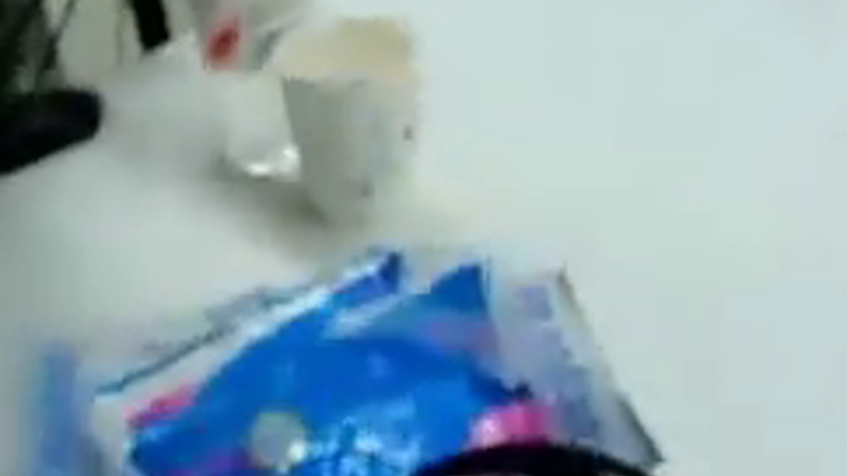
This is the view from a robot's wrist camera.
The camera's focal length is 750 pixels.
[request] Would moving the cup leftward in the camera view bring it horizontally closer to the black mouse?
[reply] yes
[request] Starting at the black mouse in the picture, which direction, left or right, leads horizontally to the cup?
[reply] right
